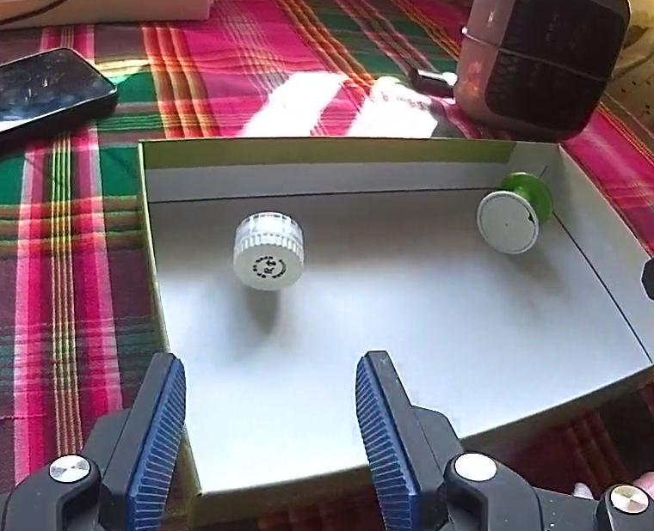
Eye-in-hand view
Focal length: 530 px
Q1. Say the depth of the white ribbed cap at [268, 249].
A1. 19.6 centimetres, roughly.

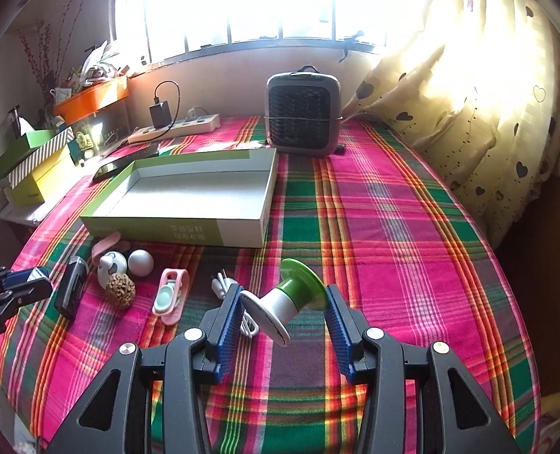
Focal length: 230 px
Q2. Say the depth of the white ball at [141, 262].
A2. 17.9 centimetres, roughly.

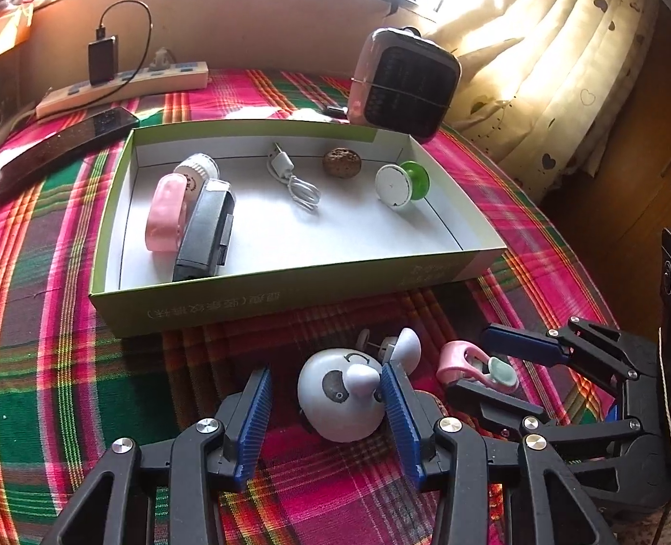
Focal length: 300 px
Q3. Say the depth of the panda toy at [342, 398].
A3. 10.7 centimetres, roughly.

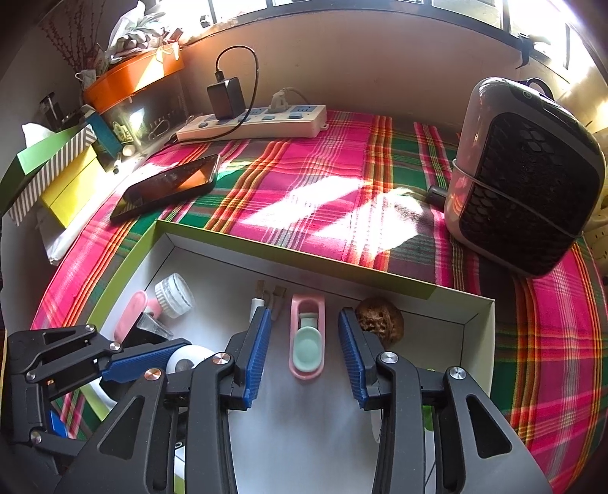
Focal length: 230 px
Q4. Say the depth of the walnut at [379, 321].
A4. 10.8 centimetres, roughly.

